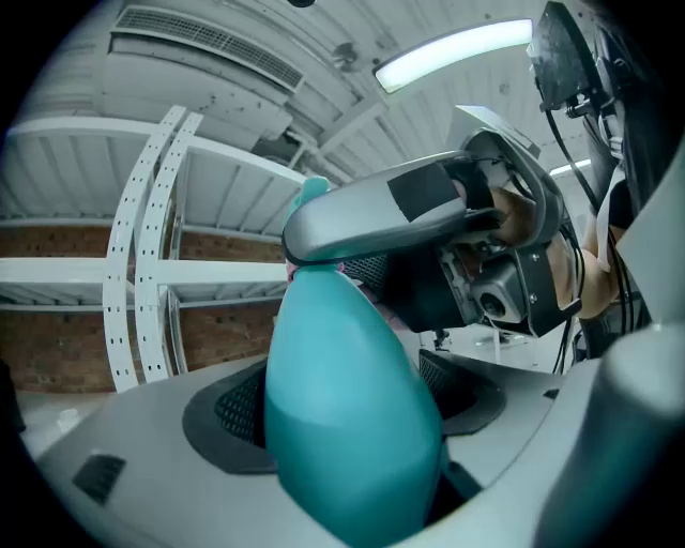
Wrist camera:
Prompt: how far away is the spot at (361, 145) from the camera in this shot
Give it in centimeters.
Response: roughly 154.8 centimeters

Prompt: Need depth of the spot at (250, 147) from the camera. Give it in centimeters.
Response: roughly 97.2 centimeters

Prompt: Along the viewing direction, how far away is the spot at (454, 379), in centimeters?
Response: roughly 6.5 centimeters

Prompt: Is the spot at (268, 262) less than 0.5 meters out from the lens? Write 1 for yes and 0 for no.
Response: 0

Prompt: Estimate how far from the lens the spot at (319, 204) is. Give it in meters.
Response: roughly 0.060 meters

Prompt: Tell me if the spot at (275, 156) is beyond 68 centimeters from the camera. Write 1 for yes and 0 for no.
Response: 1

